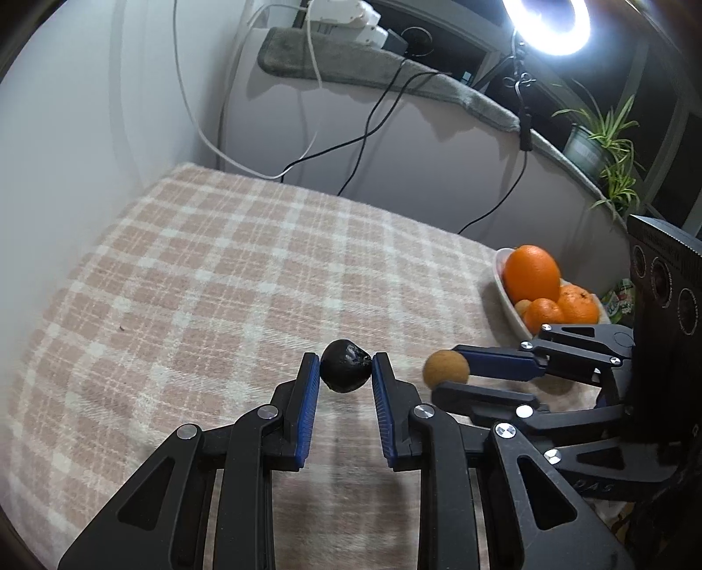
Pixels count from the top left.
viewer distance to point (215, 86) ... 27.6 cm
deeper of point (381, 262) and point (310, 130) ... point (310, 130)
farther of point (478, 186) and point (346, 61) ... point (478, 186)
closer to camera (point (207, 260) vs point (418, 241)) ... point (207, 260)
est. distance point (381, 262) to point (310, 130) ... 28.7 cm
